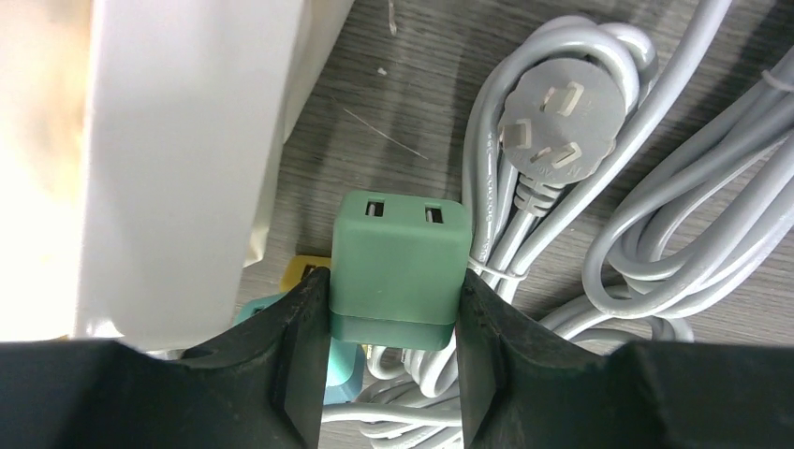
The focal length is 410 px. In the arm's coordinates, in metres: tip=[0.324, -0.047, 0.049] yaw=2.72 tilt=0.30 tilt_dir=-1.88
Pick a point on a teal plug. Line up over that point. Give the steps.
Teal plug: at (345, 355)
Spot straight below the gripper: (390, 275)
Error right in the picture: about -0.017 m
Error up in the picture: about -0.032 m
Picture right, in the arm's axes = (cos(yaw), sin(yaw)) = (cos(2.72), sin(2.72)) = (-0.912, 0.409)
Picture up, in the arm's axes = (-sin(yaw), cos(yaw)) = (-0.409, -0.912)
Move = error right * picture right + error up * picture up = -0.017 * (-0.912, 0.409) + (-0.032) * (-0.409, -0.912) = (0.029, 0.022) m
Goal = tip + move = (0.324, -0.047) + (0.029, 0.022) = (0.353, -0.025) m
Length of the move = sqrt(0.029^2 + 0.022^2) = 0.036 m
Already lined up (within 0.02 m)? 0.036 >= 0.02, so no
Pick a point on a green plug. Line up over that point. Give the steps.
Green plug: at (401, 234)
Spot straight below the gripper: (390, 275)
Error right in the picture: about 0.005 m
Error up in the picture: about 0.034 m
Picture right, in the arm's axes = (cos(yaw), sin(yaw)) = (cos(2.72), sin(2.72)) = (-0.912, 0.409)
Picture up, in the arm's axes = (-sin(yaw), cos(yaw)) = (-0.409, -0.912)
Move = error right * picture right + error up * picture up = 0.005 * (-0.912, 0.409) + 0.034 * (-0.409, -0.912) = (-0.018, -0.029) m
Goal = tip + move = (0.324, -0.047) + (-0.018, -0.029) = (0.306, -0.076) m
Length of the move = sqrt((-0.018)^2 + (-0.029)^2) = 0.034 m
Already lined up (within 0.02 m)? 0.034 >= 0.02, so no
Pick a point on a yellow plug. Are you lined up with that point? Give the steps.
Yellow plug: at (301, 264)
Spot straight below the gripper: (390, 275)
Error right in the picture: about -0.041 m
Error up in the picture: about -0.018 m (measured in the arm's xy plane; from this camera angle, the point appears above the landing spot)
Picture right, in the arm's axes = (cos(yaw), sin(yaw)) = (cos(2.72), sin(2.72)) = (-0.912, 0.409)
Picture up, in the arm's axes = (-sin(yaw), cos(yaw)) = (-0.409, -0.912)
Move = error right * picture right + error up * picture up = -0.041 * (-0.912, 0.409) + (-0.018) * (-0.409, -0.912) = (0.045, 0.000) m
Goal = tip + move = (0.324, -0.047) + (0.045, 0.000) = (0.369, -0.047) m
Length of the move = sqrt(0.045^2 + 0.000^2) = 0.045 m
Lined up (within 0.02 m)? 0.045 >= 0.02, so no
